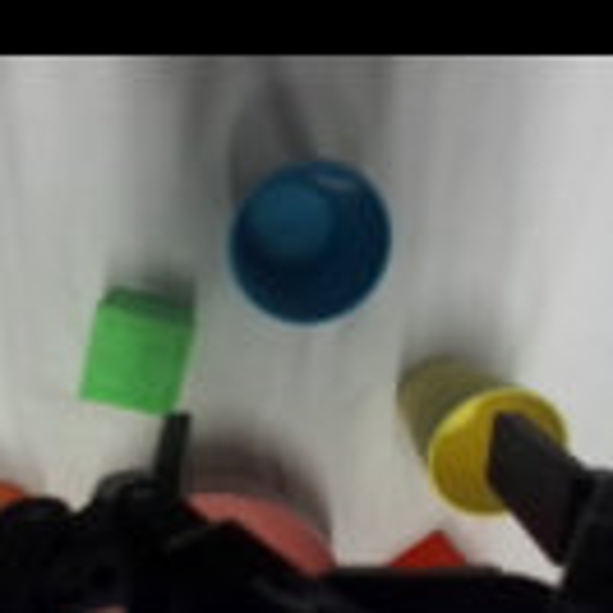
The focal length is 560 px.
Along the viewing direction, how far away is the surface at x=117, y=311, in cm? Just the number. 29.6
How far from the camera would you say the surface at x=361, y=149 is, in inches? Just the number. 13.6
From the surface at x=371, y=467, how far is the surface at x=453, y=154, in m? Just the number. 0.214
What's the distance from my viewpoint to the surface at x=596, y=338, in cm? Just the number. 40.0
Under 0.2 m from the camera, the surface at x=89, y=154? No.
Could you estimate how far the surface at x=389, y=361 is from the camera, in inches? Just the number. 14.9
